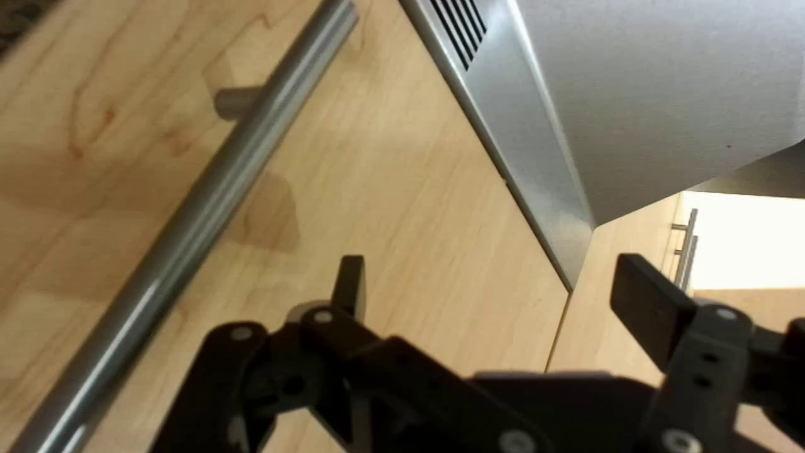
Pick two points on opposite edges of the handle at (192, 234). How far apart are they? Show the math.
Actual span ≈ 1.1 cm
Edge pixels: (170, 219), (211, 248)
Apparent span = √((211 − 170)² + (248 − 219)²) = 50 px
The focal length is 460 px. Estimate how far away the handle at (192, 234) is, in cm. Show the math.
Depth = focal length × actual span / apparent span = 460 × 1.1 / 50 = 10.1 cm
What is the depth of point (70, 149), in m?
0.111
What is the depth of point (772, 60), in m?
0.265
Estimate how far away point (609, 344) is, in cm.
52.8
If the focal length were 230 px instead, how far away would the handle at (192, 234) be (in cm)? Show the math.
Depth = focal length × actual span / apparent span = 230 × 1.1 / 50 = 5.1 cm
